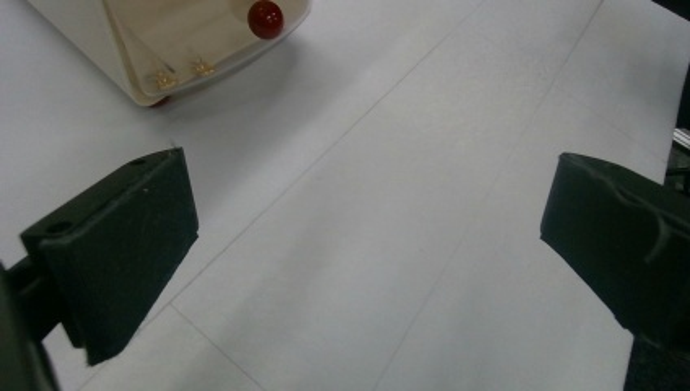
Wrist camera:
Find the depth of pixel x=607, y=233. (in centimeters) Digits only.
6.8
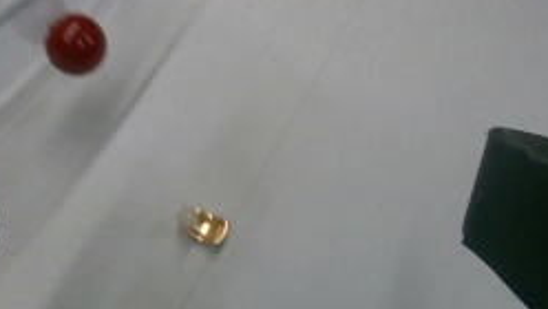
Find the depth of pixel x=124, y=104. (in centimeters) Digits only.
15.7
